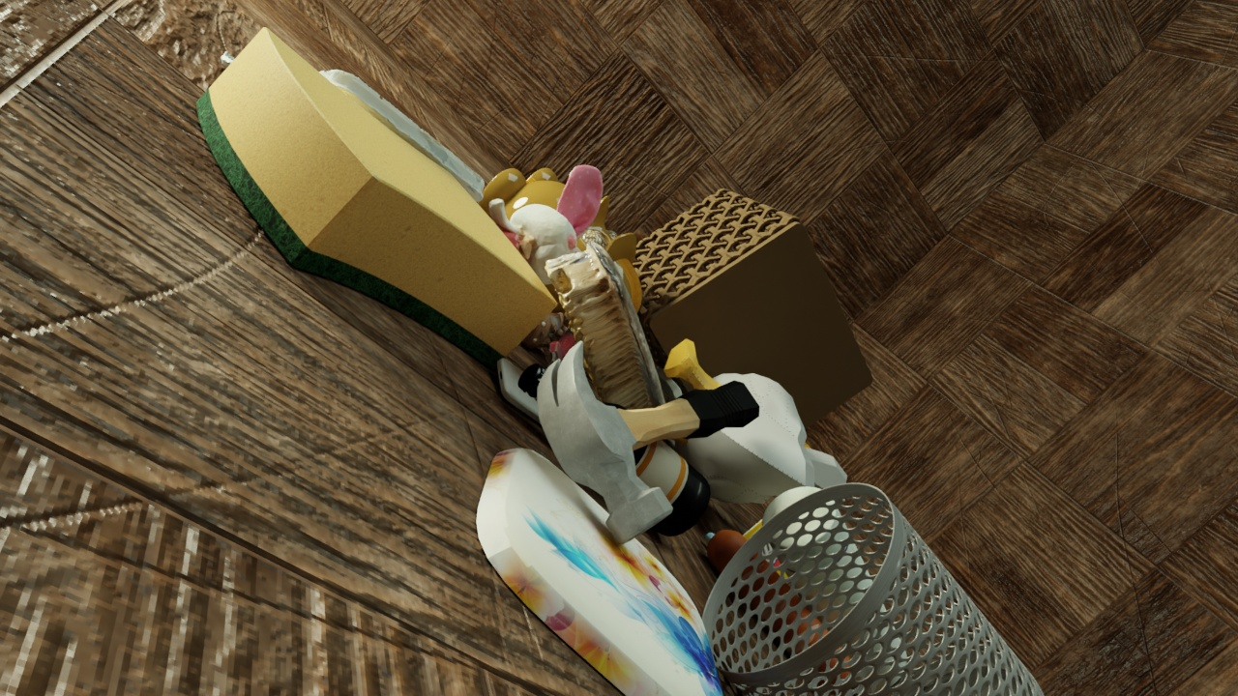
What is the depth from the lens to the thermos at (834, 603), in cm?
79.7
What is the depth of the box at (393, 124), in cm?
82.2
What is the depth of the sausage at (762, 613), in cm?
76.6
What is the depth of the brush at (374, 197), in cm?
66.7
